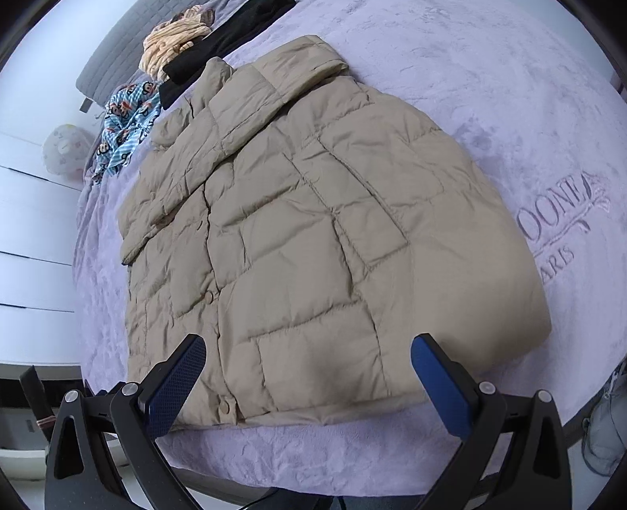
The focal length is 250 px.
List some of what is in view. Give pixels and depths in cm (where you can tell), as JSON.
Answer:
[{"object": "lilac bed cover", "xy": [492, 75]}, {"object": "black garment", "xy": [226, 39]}, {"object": "beige quilted puffer jacket", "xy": [314, 242], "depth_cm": 19.8}, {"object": "blue patterned cloth", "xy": [128, 119], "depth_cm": 63.2}]

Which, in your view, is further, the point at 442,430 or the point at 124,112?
the point at 124,112

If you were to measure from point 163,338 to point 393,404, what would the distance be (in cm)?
29.1

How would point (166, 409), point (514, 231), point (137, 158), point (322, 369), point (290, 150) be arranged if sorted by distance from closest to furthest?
point (166, 409) < point (514, 231) < point (322, 369) < point (290, 150) < point (137, 158)

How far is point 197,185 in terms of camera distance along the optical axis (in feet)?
1.032

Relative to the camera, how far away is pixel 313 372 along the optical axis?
6.41 inches

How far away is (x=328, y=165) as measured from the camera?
216mm

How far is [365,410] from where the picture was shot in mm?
145

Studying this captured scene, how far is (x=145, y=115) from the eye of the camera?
565 millimetres

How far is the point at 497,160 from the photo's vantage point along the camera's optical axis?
15.7 centimetres

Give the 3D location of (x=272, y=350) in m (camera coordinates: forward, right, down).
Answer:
(0.186, -0.033, 0.077)

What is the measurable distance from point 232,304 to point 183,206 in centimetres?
19.5

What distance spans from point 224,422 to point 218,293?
0.455ft

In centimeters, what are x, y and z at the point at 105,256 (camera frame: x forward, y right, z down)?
(53.5, -61.7, -0.5)

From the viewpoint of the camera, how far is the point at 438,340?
125 mm

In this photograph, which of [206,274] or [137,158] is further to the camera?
[137,158]

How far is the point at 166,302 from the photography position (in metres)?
0.287

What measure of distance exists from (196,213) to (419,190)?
0.901ft
